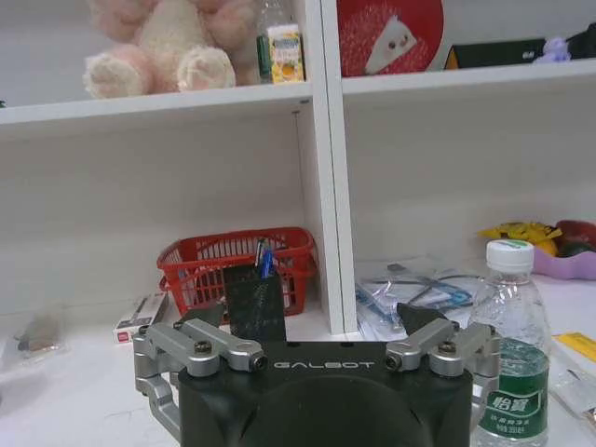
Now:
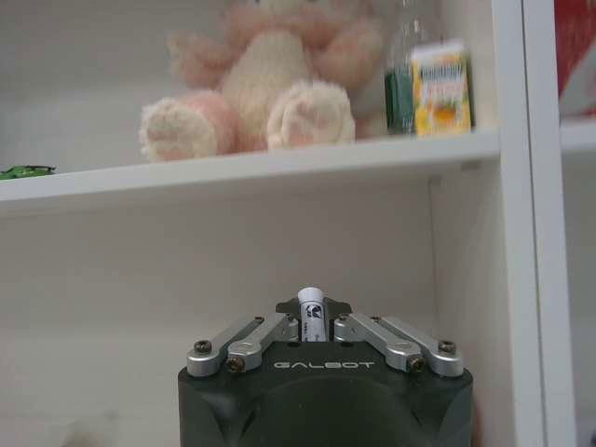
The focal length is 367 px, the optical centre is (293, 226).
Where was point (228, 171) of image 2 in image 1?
[155, 105]
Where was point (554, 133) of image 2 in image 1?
[339, 85]
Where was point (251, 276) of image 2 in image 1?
[170, 187]
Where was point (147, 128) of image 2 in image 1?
[91, 74]
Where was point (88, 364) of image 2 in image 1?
[37, 268]
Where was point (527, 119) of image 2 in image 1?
[326, 76]
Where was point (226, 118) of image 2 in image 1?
[146, 67]
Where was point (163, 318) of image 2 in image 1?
[100, 225]
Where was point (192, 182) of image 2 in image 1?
[131, 113]
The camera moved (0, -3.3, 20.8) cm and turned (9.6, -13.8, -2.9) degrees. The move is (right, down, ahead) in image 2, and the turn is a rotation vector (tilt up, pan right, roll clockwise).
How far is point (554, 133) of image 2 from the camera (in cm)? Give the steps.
Match in image 1: (339, 85)
Lens distortion: small
Without the rotation = (339, 85) rotated by (-9.6, 13.8, 2.9) degrees = (435, 150)
Parallax in x = 435 − 554 = -119 px
Pixels from centre = 435 − 293 = 142 px
Depth = (focal length × move right − pixels from centre × move ahead) ÷ parallax = (367 × 0 − 142 × 20.8) ÷ (-119) = (0 − 2953.6) ÷ (-119) = -2953.6 ÷ (-119) = 24.8 cm
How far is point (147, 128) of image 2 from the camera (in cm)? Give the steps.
Match in image 1: (91, 74)
Lens distortion: small
Without the rotation = (91, 74) rotated by (-9.6, 13.8, 2.9) degrees = (207, 146)
Parallax in x = 207 − 147 = 60 px
Pixels from centre = 207 − 293 = -86 px
Depth = (focal length × move right − pixels from centre × move ahead) ÷ parallax = (367 × 0 − (-86) × 20.8) ÷ 60 = (0 − (-1788.8)) ÷ 60 = 1788.8 ÷ 60 = 29.8 cm
